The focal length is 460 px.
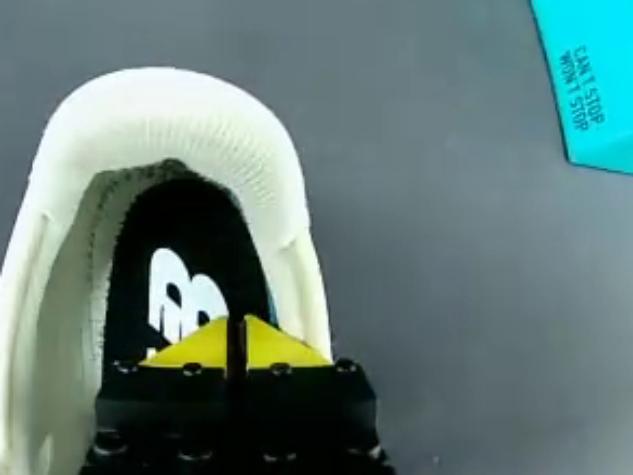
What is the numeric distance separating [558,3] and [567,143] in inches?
3.74

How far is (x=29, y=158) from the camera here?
0.498 ft

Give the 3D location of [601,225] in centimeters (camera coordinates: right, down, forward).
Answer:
(19.4, 0.2, 26.5)

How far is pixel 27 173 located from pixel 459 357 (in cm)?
20.9

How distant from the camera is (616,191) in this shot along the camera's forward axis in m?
0.277

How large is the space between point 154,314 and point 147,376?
0.179 feet

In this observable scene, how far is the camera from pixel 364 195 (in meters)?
0.201

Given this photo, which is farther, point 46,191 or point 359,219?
point 359,219

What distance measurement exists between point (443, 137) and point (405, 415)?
0.136 meters

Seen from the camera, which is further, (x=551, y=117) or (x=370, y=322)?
(x=551, y=117)

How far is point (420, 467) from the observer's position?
198 millimetres

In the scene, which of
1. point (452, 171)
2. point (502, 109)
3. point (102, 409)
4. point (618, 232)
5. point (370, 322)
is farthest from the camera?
point (618, 232)

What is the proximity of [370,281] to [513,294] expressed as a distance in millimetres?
88

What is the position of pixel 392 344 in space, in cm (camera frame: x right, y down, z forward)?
(3.4, 4.8, 19.8)

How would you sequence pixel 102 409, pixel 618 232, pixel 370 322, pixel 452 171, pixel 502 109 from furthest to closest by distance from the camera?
pixel 618 232 → pixel 502 109 → pixel 452 171 → pixel 370 322 → pixel 102 409

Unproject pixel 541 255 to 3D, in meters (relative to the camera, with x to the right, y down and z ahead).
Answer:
(0.129, 0.015, 0.238)

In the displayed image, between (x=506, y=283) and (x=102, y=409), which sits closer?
(x=102, y=409)

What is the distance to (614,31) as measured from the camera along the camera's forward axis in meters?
0.208

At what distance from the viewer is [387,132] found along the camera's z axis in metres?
0.210

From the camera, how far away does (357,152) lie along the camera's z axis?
0.665ft

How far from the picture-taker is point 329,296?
0.190m

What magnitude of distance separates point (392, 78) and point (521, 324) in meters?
0.148

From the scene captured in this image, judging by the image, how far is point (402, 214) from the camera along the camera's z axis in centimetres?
20.7
